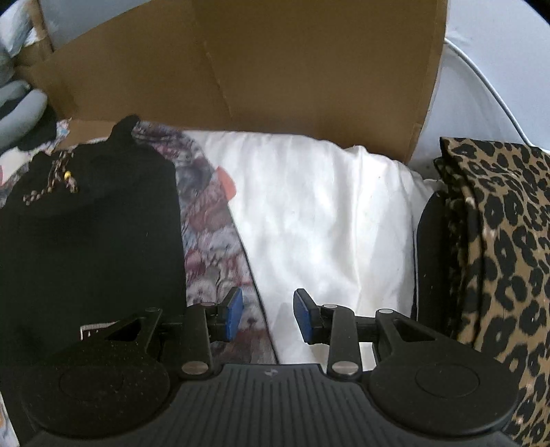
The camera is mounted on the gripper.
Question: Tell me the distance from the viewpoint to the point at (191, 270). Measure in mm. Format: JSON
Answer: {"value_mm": 193}

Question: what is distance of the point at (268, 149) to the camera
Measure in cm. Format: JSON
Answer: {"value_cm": 26.7}

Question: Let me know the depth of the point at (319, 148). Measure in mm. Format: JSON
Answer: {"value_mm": 247}

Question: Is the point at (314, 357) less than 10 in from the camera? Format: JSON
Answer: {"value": true}

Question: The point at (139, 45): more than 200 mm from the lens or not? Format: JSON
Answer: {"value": true}

